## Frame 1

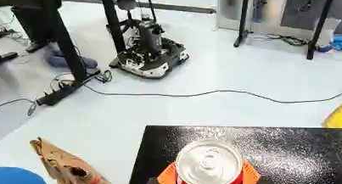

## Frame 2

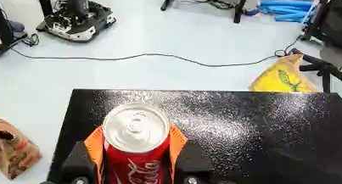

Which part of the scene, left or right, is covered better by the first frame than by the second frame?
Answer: left
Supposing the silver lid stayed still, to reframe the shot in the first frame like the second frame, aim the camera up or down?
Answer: down
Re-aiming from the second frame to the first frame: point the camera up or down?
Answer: up
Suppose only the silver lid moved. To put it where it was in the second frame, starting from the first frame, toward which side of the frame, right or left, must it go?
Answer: left
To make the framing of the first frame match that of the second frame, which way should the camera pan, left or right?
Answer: right
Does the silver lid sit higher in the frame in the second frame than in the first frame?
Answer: yes
